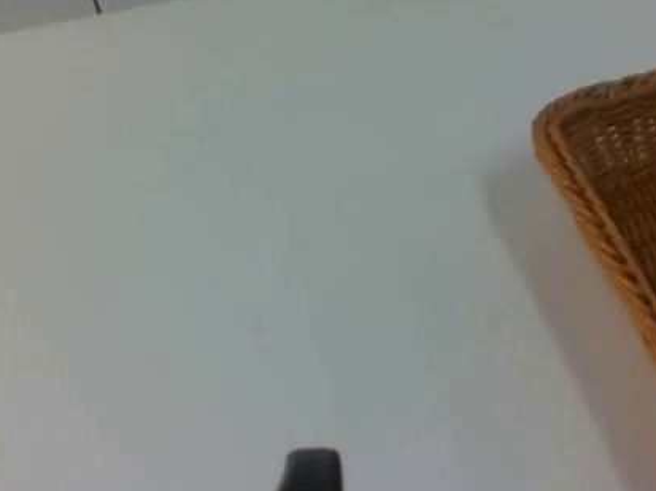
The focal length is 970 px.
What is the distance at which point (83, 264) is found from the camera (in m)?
0.607

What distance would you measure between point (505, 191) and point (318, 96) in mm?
166

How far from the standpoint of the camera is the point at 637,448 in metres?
0.475

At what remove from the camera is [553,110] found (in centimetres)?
55.3

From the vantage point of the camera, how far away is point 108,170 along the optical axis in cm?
66.7

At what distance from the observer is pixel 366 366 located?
20.75 inches

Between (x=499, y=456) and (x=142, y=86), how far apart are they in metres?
0.405

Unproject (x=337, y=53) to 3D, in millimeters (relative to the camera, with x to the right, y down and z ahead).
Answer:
(7, -145, 733)

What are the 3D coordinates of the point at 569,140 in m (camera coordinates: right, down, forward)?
(0.137, -0.060, 0.558)

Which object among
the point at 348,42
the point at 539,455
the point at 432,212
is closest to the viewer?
the point at 539,455

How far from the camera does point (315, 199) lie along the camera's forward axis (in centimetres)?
62.4

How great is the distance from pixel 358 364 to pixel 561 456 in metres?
0.116

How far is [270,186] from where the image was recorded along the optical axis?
0.637m

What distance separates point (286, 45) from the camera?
2.457ft

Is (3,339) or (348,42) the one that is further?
(348,42)

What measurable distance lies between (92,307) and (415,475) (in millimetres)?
223

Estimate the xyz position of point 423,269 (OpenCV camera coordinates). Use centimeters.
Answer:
(5.6, 1.4, 57.1)

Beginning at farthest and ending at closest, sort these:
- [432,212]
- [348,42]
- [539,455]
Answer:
[348,42]
[432,212]
[539,455]

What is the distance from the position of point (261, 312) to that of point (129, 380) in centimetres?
8.4

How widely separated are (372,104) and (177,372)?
9.92 inches

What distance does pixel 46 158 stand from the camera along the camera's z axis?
2.248 feet

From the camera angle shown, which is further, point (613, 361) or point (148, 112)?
point (148, 112)
